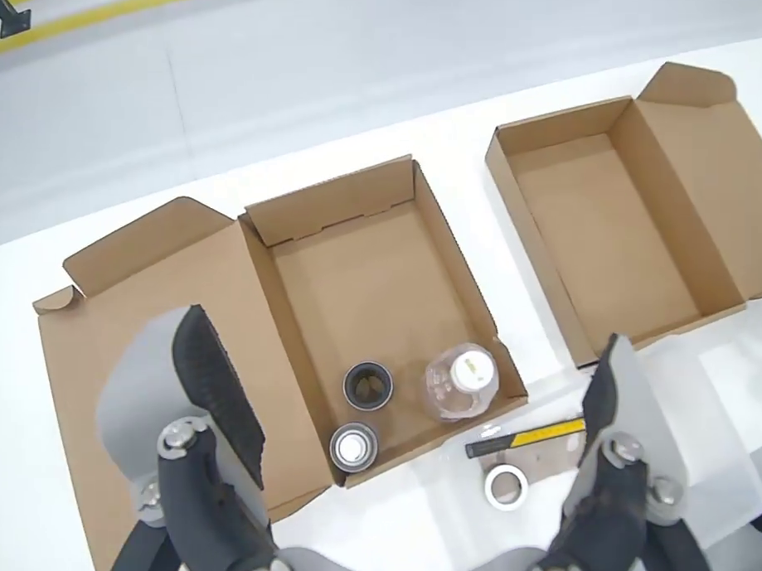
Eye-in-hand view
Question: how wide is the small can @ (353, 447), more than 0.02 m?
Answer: yes

